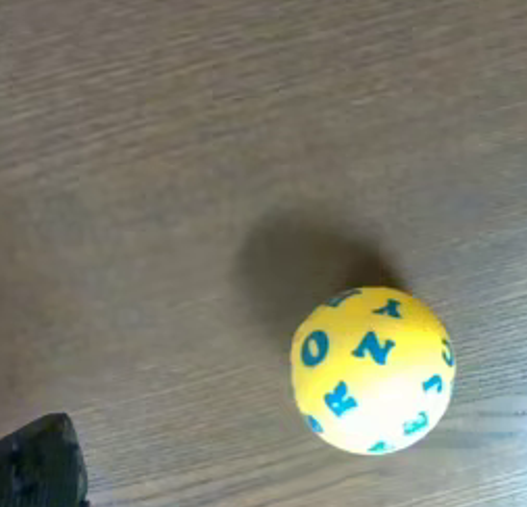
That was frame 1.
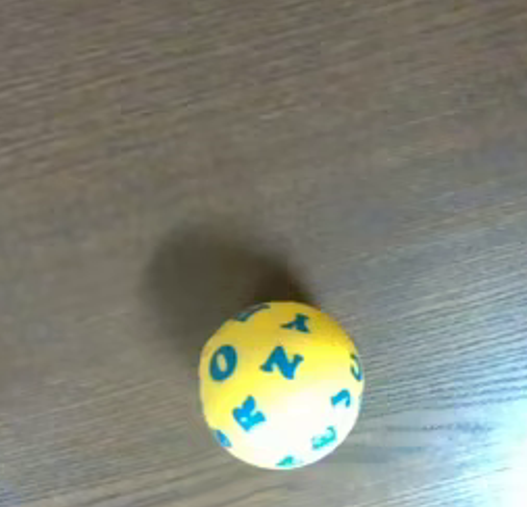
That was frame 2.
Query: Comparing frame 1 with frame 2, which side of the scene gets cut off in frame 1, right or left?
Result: right
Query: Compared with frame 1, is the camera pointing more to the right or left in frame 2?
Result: right
